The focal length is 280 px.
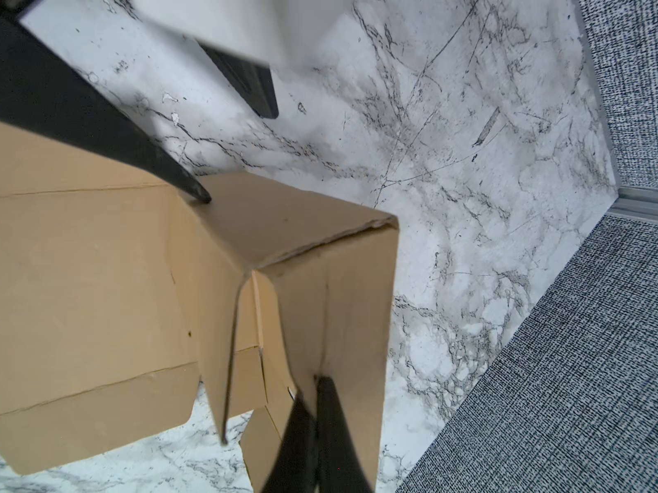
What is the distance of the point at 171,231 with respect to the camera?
0.189m

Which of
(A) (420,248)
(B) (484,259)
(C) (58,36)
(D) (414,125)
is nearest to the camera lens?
(C) (58,36)

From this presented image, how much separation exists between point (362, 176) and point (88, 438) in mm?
282

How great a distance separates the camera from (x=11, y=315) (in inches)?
6.31

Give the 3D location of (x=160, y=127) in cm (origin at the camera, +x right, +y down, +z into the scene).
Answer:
(-11.2, -7.4, 17.8)

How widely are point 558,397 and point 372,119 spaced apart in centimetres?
48.4

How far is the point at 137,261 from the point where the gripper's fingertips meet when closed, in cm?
16.7

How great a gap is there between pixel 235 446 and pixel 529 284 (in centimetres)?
44.2

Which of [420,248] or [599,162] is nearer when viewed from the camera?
[420,248]

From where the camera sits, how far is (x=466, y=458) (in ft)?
1.528

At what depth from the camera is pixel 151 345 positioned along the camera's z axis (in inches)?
8.36

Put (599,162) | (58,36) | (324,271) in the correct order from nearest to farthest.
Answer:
1. (324,271)
2. (58,36)
3. (599,162)

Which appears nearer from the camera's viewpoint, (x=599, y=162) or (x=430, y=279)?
(x=430, y=279)

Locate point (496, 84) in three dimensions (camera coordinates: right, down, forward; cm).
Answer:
(17.3, -15.7, 28.8)

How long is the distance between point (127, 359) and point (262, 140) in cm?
18.5

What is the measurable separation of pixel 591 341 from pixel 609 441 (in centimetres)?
12.5

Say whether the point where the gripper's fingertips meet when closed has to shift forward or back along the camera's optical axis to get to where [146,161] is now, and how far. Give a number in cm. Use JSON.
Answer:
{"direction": "back", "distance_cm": 1.7}

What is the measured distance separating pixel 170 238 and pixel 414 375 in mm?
333

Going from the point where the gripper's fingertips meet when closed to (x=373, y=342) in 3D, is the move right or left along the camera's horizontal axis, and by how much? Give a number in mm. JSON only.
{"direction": "right", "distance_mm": 20}

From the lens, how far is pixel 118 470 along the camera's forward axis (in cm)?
23.7

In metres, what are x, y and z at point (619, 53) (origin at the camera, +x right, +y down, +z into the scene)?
(0.304, -0.188, 0.294)

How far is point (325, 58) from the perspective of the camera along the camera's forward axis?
8.16 inches

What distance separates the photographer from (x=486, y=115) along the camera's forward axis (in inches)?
11.60

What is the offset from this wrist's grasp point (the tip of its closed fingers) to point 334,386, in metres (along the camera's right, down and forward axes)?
(0.004, -0.002, 0.002)

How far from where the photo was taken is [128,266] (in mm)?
189

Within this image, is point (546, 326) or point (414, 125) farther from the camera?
point (546, 326)

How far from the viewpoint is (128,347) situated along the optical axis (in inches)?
8.04
